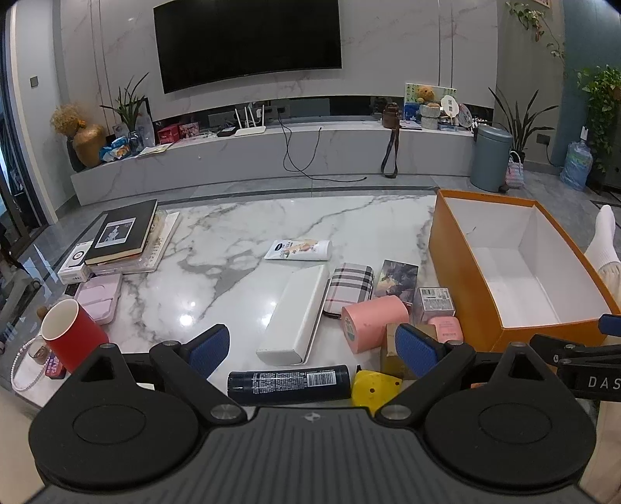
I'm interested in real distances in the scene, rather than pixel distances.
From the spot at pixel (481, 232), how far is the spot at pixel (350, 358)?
~13.6 in

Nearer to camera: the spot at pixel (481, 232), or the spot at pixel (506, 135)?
The spot at pixel (481, 232)

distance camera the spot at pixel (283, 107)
~69.1 in

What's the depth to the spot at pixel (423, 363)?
~4.2 in

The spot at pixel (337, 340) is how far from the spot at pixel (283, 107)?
~70.7 in

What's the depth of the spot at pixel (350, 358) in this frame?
~13.4 in

